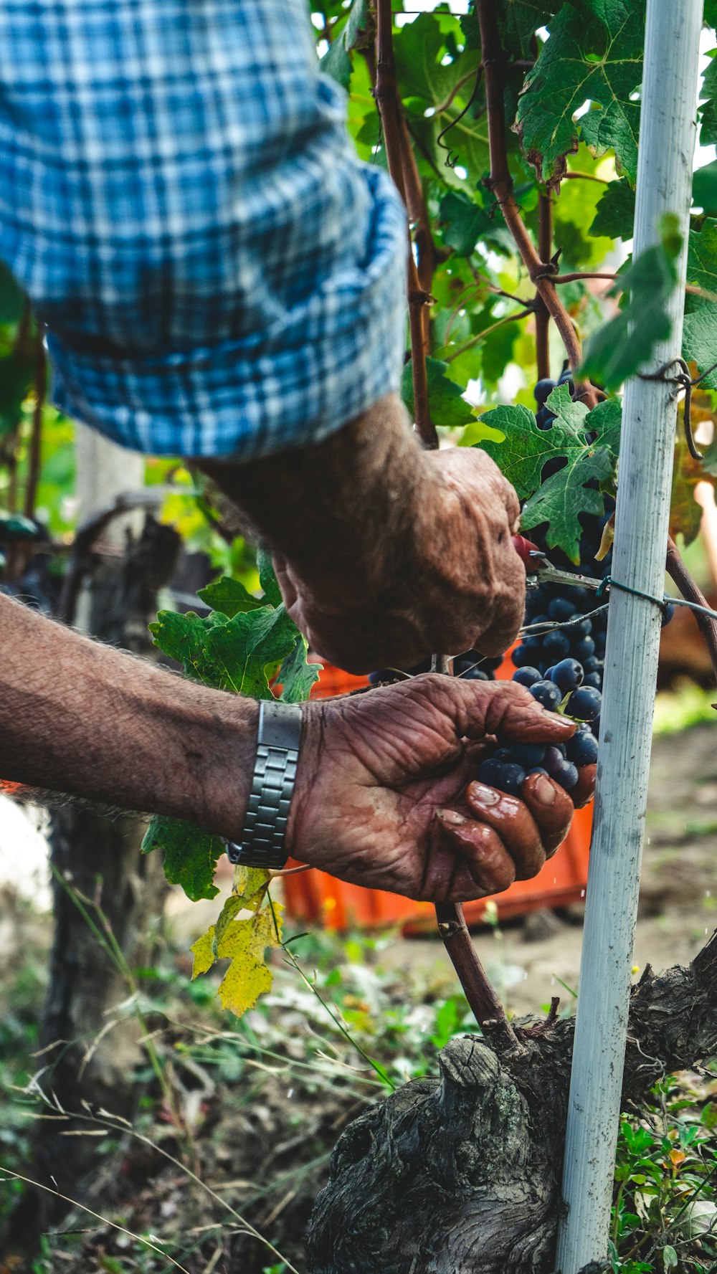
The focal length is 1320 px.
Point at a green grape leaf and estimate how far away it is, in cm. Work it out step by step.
Pixel: (557, 446)
Endpoints: (553, 390), (572, 561)
Apparent span = sqrt((572 - 553)**2 + (561 - 390)**2) = 172 px
Real span ~ 7.5 cm
Depth = focal length * real span / apparent span = 1320 * 7.5 / 172 = 57.6 cm
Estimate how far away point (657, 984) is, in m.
0.59
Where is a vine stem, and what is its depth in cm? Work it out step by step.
Pixel: (540, 302)
Endpoints: (540, 378), (548, 190)
Apparent span = sqrt((548 - 540)**2 + (378 - 190)**2) = 188 px
Real span ~ 9.6 cm
Depth = focal length * real span / apparent span = 1320 * 9.6 / 188 = 67.4 cm
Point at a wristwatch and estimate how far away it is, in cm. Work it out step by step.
Pixel: (270, 788)
Endpoints: (256, 867), (284, 703)
Apparent span = sqrt((284 - 256)**2 + (867 - 703)**2) = 166 px
Real span ~ 7.0 cm
Depth = focal length * real span / apparent span = 1320 * 7.0 / 166 = 55.7 cm
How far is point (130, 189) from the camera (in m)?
0.42
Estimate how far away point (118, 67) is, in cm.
42.3
